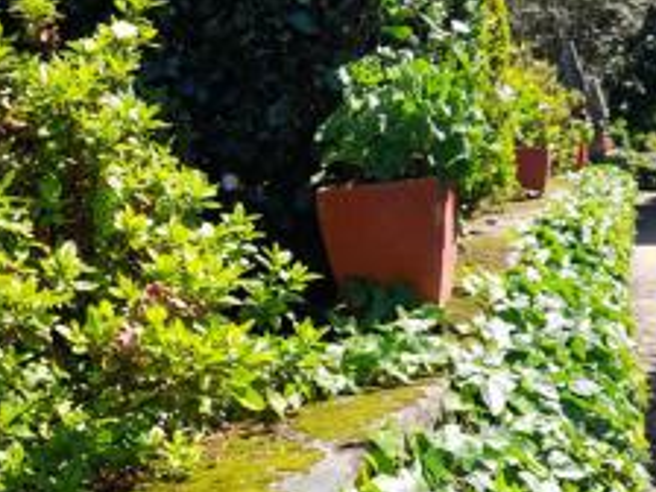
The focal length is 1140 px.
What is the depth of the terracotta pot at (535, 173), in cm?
892.2
